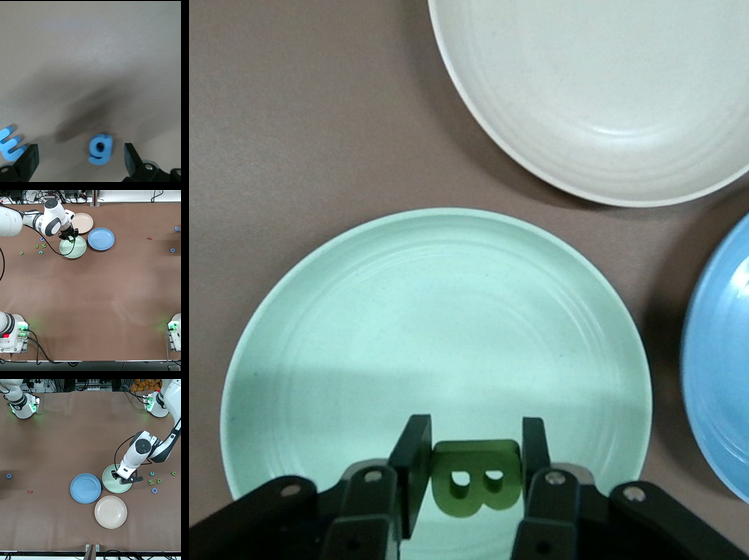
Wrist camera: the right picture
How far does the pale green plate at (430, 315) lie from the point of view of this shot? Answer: 0.224 m
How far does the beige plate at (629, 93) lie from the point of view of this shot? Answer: 0.226 m
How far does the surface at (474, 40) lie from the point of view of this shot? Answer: 0.210 m
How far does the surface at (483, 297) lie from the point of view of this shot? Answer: 0.225 m
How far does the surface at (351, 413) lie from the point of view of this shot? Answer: 0.225 m
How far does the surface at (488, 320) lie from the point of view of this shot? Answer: 0.227 m
